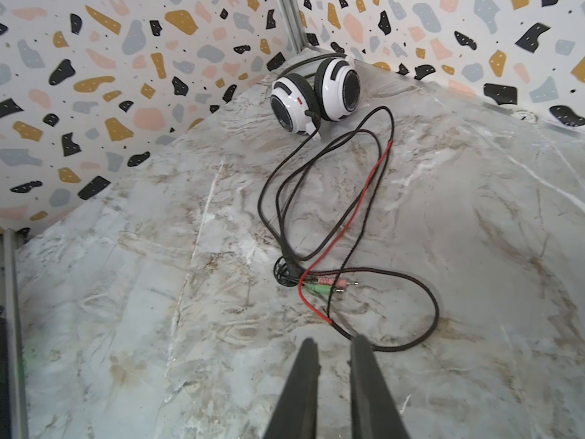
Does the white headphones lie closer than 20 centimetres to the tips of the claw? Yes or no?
no
